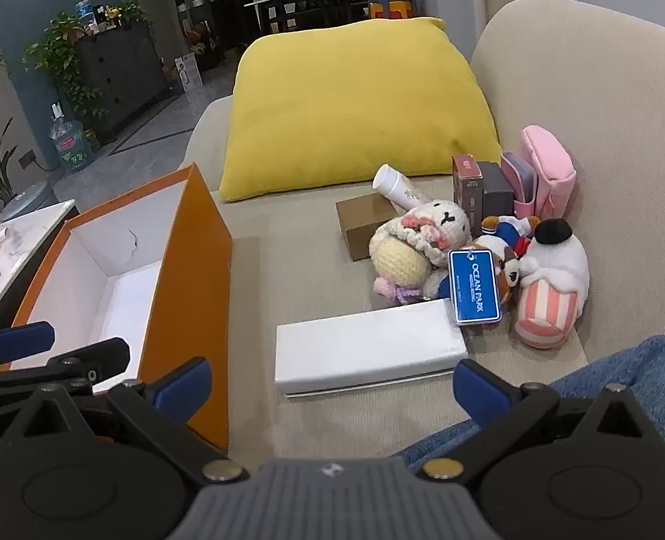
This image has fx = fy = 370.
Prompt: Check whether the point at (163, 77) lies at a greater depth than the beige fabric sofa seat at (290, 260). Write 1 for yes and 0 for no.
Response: 1

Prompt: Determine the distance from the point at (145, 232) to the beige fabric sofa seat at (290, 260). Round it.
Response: ~21 cm

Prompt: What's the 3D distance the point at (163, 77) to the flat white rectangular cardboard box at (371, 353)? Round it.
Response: ~370 cm

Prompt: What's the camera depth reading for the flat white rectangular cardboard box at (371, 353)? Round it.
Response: Roughly 29 cm from the viewpoint.

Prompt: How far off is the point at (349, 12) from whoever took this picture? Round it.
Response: Depth: 216 cm.

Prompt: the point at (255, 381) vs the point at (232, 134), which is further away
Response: Looks like the point at (232, 134).

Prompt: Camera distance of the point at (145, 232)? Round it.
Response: I'd say 46 cm.

